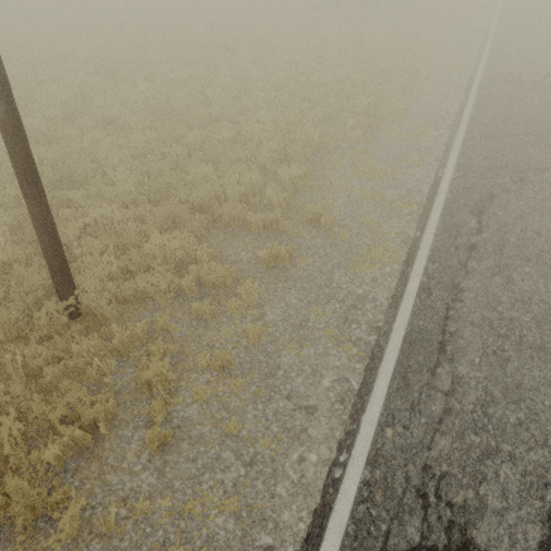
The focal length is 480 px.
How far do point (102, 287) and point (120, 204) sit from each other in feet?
8.32

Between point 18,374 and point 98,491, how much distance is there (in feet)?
7.33

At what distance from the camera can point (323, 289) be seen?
25.9 feet

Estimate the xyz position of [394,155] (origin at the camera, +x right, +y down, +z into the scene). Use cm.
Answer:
(284, -293, 1153)

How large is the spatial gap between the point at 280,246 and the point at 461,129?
23.5ft

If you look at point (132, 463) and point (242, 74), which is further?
point (242, 74)

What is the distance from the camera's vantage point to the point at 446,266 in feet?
26.7

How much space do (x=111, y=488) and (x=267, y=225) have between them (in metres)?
5.13

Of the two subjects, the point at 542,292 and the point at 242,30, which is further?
the point at 242,30

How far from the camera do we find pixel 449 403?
20.0 feet

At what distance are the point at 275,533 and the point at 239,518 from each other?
0.40 meters

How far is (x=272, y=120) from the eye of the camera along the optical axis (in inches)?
503

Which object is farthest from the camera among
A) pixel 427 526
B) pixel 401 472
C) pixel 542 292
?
pixel 542 292

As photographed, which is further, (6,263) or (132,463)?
(6,263)

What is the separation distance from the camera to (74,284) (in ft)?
23.7

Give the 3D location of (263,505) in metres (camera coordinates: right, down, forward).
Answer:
(-0.14, 2.41, 5.26)

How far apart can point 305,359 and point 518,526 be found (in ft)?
9.72

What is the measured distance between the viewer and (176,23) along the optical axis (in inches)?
756

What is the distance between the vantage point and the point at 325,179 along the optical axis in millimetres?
10584

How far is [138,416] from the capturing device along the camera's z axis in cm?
605

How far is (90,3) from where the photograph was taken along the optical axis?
22.6 meters

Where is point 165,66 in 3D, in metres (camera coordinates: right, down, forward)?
(-3.75, -7.13, 15.76)

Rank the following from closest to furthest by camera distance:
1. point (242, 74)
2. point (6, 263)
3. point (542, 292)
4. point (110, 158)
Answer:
point (542, 292)
point (6, 263)
point (110, 158)
point (242, 74)
